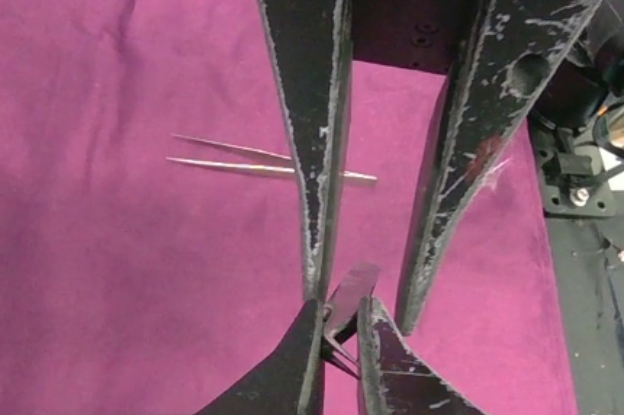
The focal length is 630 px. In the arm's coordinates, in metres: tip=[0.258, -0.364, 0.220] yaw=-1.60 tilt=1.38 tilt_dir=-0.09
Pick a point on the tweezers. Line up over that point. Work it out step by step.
Tweezers: at (274, 166)
Where the gripper would land: (342, 313)
Offset right in the picture ≈ 0.010 m, ignoring height (the point only appears left of the landing spot because of the viewpoint)
Offset up in the picture ≈ 0.174 m
Picture right, in the arm's axes = (cos(yaw), sin(yaw)) = (cos(-1.60), sin(-1.60)) = (-0.029, -1.000)
Picture up, in the arm's axes = (-sin(yaw), cos(yaw)) = (1.000, -0.029)
Move = offset right * picture right + offset up * picture up = 0.010 * (-0.029, -1.000) + 0.174 * (1.000, -0.029) = (0.174, -0.015) m
Goal = tip + move = (0.258, -0.364) + (0.174, -0.015) = (0.432, -0.379) m
Distance to move = sqrt(0.174^2 + (-0.015)^2) = 0.175 m
Lined up before the move (within 0.02 m)? 0.175 >= 0.02, so no
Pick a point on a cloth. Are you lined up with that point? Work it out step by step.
Cloth: at (116, 289)
Where the gripper would land: (342, 313)
Offset right in the picture ≈ -0.071 m
Offset up in the picture ≈ 0.079 m
Picture right, in the arm's axes = (cos(yaw), sin(yaw)) = (cos(-1.60), sin(-1.60)) = (-0.029, -1.000)
Picture up, in the arm's axes = (-sin(yaw), cos(yaw)) = (1.000, -0.029)
Move = offset right * picture right + offset up * picture up = -0.071 * (-0.029, -1.000) + 0.079 * (1.000, -0.029) = (0.081, 0.069) m
Goal = tip + move = (0.258, -0.364) + (0.081, 0.069) = (0.339, -0.295) m
Distance to move = sqrt(0.081^2 + 0.069^2) = 0.106 m
Lined up (within 0.02 m)? 0.106 >= 0.02, so no
